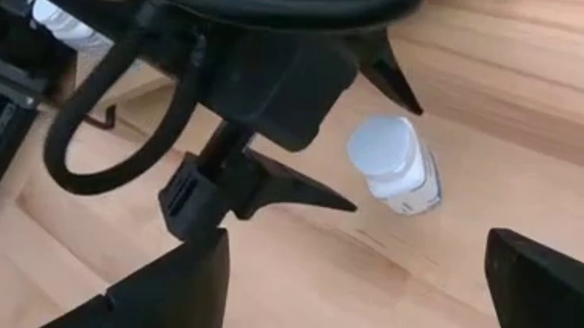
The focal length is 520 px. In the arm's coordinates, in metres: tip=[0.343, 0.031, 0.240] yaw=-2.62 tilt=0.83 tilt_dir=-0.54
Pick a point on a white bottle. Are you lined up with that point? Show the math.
White bottle: at (397, 164)
Going straight down, the gripper lands at: (523, 311)
Error right in the image ~ -0.049 m
Error up in the image ~ 0.078 m
Image right, in the arm's axes = (cos(yaw), sin(yaw)) = (cos(-2.62), sin(-2.62)) = (-0.867, -0.498)
Image up, in the arm's axes = (-sin(yaw), cos(yaw)) = (0.498, -0.867)
Move = error right * image right + error up * image up = -0.049 * (-0.867, -0.498) + 0.078 * (0.498, -0.867) = (0.081, -0.043) m
New position = tip + move = (0.343, 0.031) + (0.081, -0.043) = (0.424, -0.012) m
Length of the move = sqrt(0.081**2 + (-0.043)**2) = 0.092 m
Lined up (within 0.02 m)? 0.092 >= 0.02, so no
